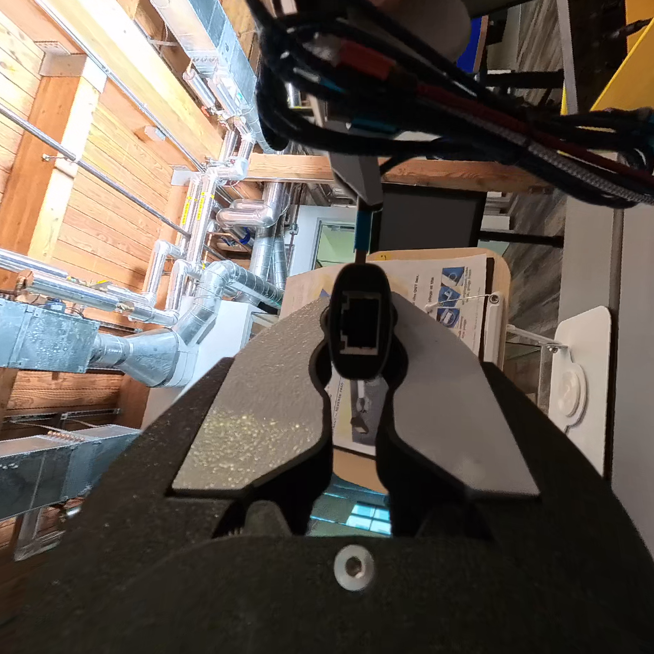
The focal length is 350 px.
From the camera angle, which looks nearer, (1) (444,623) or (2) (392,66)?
(1) (444,623)

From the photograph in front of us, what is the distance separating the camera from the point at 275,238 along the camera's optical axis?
13.033 feet

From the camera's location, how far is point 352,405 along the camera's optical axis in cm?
51.0

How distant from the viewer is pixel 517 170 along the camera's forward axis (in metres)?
2.653

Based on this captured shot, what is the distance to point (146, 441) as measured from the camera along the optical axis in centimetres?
7.5

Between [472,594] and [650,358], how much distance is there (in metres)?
0.400

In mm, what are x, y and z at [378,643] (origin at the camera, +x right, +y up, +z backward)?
(7, -38, -43)

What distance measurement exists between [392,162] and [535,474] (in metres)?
0.129

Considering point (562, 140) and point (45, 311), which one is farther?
point (45, 311)

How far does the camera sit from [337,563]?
0.167 feet

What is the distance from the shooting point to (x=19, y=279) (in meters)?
1.833

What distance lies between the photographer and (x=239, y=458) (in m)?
0.071

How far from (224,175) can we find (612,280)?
3204 mm

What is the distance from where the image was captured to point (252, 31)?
3721mm

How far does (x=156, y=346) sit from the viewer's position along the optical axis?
271.4cm

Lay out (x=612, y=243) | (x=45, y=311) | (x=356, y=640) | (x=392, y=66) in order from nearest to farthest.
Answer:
(x=356, y=640)
(x=392, y=66)
(x=612, y=243)
(x=45, y=311)

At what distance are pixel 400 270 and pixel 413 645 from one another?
49.2 cm

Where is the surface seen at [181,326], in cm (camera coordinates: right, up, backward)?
(-114.0, 1.3, -294.2)

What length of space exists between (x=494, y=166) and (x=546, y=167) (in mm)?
3191

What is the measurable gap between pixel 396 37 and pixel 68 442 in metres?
2.605

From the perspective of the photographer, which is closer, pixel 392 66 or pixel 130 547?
pixel 130 547

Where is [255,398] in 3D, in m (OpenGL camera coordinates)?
(-0.016, -0.016, -0.084)

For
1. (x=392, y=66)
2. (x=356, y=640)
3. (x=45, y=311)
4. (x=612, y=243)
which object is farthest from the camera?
(x=45, y=311)
